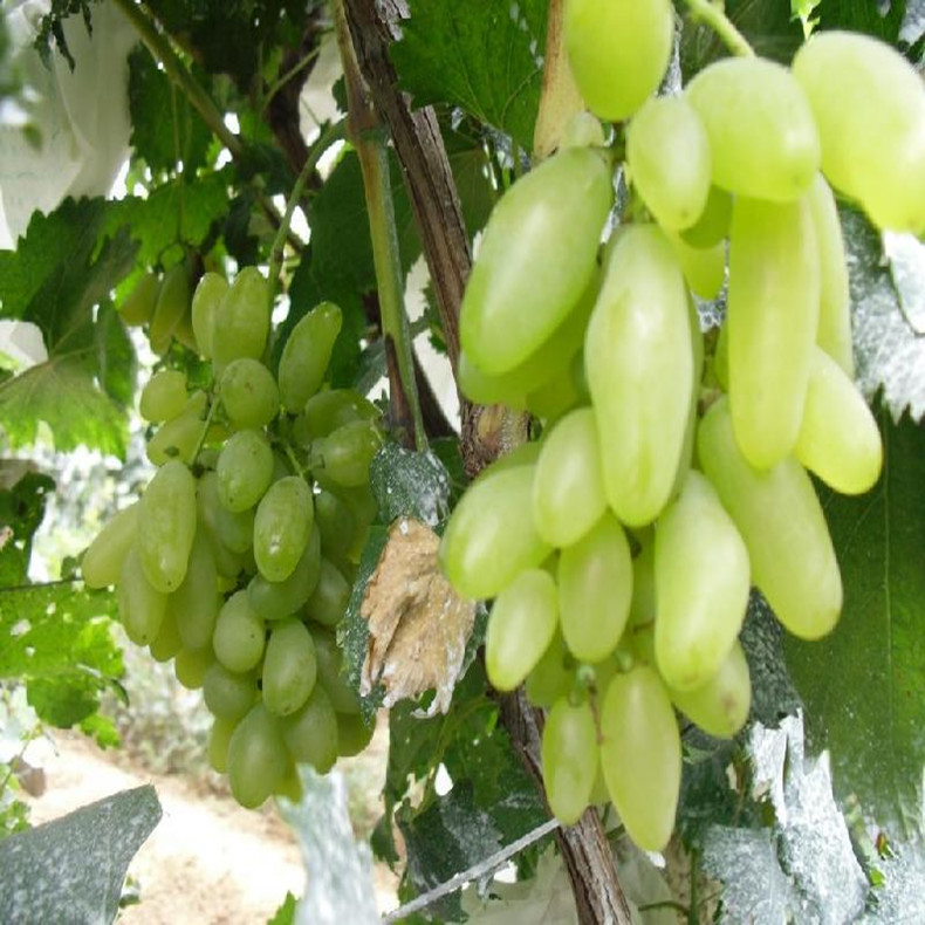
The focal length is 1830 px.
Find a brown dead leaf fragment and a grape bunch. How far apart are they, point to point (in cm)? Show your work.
Brown dead leaf fragment: pixel (413, 621), depth ≈ 50.3 cm
Grape bunch: pixel (251, 534), depth ≈ 58.5 cm
Difference across the image ≈ 5.8 cm
Depth difference = 58.5 - 50.3 = 8.2 cm
Total distance = sqrt(difference across the image^2 + depth difference^2) = sqrt(5.8^2 + 8.2^2) = 10.0 cm
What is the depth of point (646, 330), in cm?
36.0
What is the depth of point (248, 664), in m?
0.588
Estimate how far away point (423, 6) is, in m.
0.549
